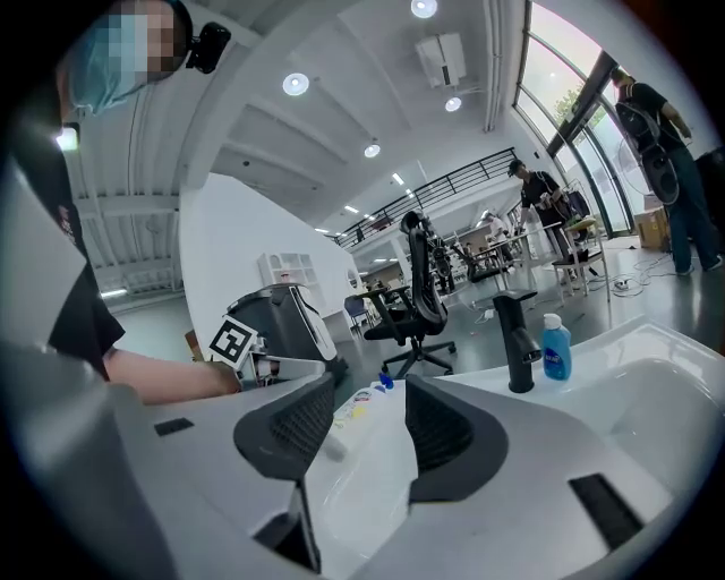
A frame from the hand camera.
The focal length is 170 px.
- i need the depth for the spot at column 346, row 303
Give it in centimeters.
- It's 357.3 cm away.
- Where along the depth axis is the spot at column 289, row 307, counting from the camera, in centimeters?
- 133.5 cm or so.
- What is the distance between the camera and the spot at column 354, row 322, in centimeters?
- 363.1 cm or so.
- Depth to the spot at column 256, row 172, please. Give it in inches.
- Depth: 179.5 in.
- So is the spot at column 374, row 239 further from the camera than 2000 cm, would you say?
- no
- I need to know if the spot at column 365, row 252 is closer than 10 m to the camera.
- yes
